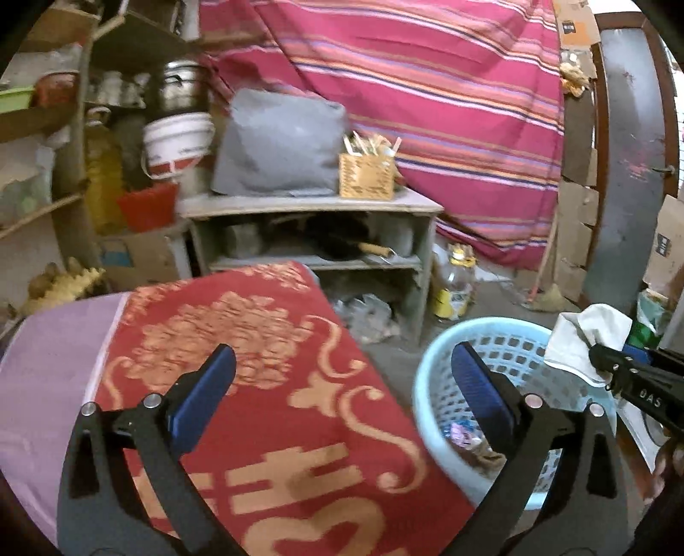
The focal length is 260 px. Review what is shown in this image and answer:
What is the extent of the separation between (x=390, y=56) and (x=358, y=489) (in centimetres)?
124.4

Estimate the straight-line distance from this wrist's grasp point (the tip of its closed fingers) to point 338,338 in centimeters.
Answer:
17.5

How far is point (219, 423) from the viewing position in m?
0.191

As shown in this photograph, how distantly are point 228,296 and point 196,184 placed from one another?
0.691m

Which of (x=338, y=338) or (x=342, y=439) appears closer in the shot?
(x=342, y=439)

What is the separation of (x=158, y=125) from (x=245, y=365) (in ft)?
3.047

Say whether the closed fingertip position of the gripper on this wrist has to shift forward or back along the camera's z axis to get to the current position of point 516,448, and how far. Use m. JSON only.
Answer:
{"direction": "back", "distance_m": 0.082}

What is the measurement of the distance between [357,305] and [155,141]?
973 mm

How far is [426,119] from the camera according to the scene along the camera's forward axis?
0.909 m

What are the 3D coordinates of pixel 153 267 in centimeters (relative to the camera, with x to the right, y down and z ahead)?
(-53.9, -1.5, 61.7)

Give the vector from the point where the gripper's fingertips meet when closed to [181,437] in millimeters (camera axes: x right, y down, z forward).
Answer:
(-48, 15, -73)

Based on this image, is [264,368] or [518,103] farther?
[518,103]

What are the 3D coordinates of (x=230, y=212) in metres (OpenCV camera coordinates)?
(-0.313, -0.168, 0.681)

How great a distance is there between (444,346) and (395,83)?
40.25 inches

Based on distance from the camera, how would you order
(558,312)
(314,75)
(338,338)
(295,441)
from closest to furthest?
(295,441)
(338,338)
(314,75)
(558,312)

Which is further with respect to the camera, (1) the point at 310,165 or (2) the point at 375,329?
(2) the point at 375,329

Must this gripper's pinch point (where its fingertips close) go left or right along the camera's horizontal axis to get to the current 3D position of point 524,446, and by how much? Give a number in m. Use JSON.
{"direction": "right", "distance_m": 0.048}

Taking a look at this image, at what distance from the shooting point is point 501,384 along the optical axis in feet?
0.243

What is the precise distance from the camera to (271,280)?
42.3 cm

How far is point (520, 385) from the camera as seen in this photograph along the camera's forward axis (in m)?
0.297

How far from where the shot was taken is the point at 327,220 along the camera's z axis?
3.173 ft

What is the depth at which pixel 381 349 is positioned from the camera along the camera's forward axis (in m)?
0.966

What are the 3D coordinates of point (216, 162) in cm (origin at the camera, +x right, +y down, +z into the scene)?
(-45.8, -40.3, 83.1)

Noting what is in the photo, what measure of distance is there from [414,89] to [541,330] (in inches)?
39.91

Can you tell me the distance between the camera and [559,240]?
1143mm

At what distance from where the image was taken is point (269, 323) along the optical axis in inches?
12.83

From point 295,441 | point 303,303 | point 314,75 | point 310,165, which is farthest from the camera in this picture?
point 314,75
